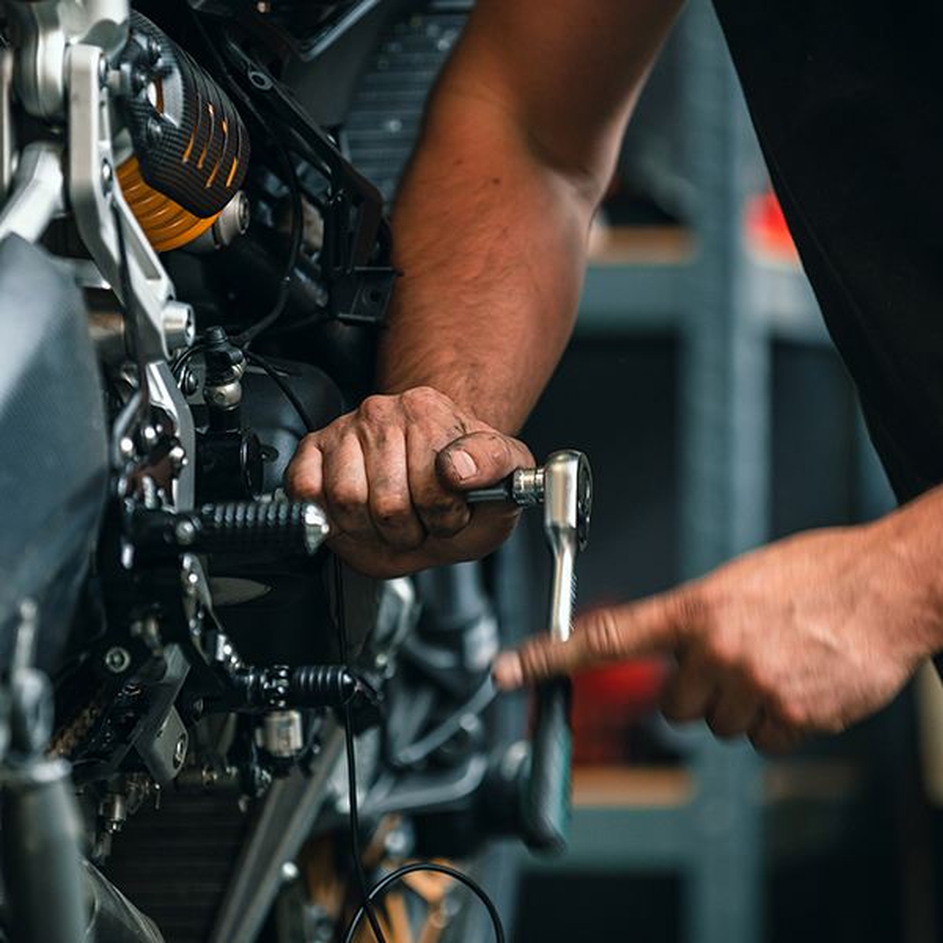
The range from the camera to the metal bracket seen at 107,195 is 29.4 inches.
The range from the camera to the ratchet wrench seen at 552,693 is 31.1 inches.
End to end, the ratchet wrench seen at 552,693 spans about 7.5 inches.
